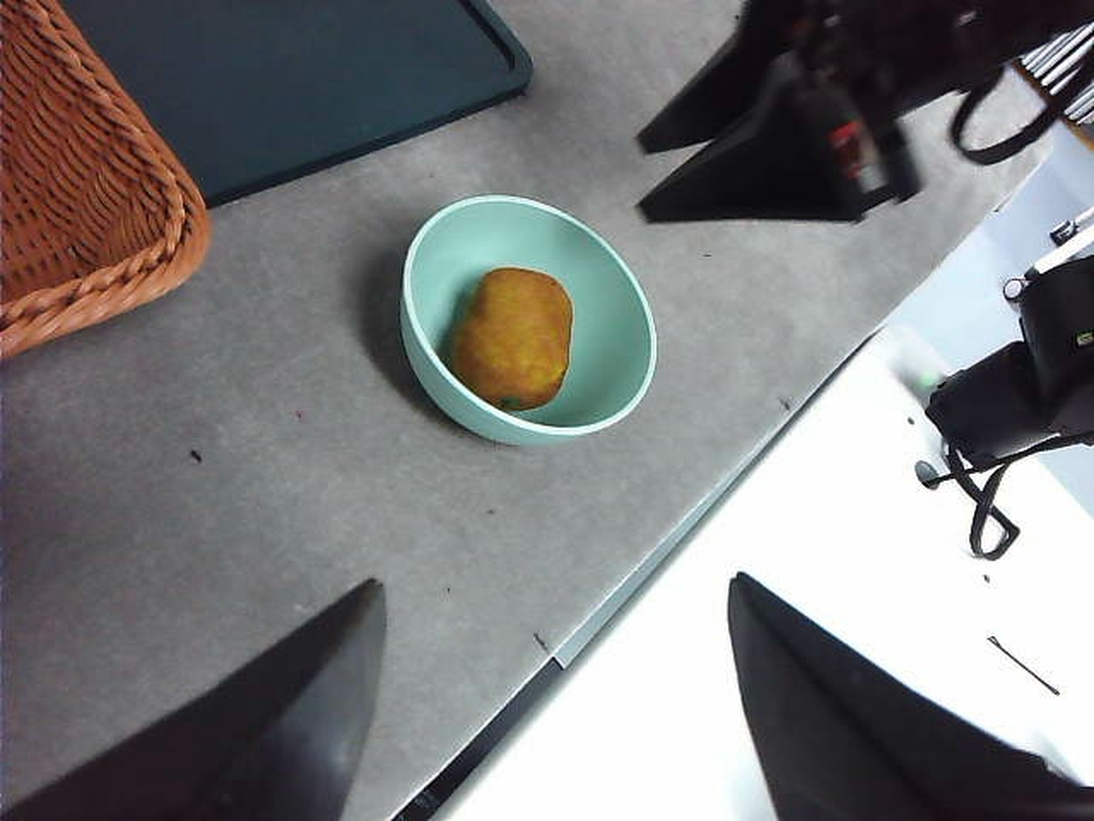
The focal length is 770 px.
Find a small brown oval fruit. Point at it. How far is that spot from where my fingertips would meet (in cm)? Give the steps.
Where the fingertips would meet: at (565, 598), depth ≈ 12.3 cm
Small brown oval fruit: at (510, 346), depth ≈ 33.6 cm
Forward = object depth − fingertip depth = 33.6 − 12.3 = 21.3 cm
Right of the fingertips ≈ -2.2 cm
Down from the fingertips ≈ -5.8 cm
Straight-line distance = √(forward² + right² + down²) = √(21.3² + (-2.2)² + (-5.8)²) = 22.2 cm
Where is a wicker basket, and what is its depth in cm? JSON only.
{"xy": [105, 214], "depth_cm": 29.4}
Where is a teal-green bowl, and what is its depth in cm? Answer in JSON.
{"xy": [481, 235], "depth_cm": 37.5}
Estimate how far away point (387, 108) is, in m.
0.421
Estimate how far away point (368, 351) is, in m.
0.357
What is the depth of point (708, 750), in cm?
34.4
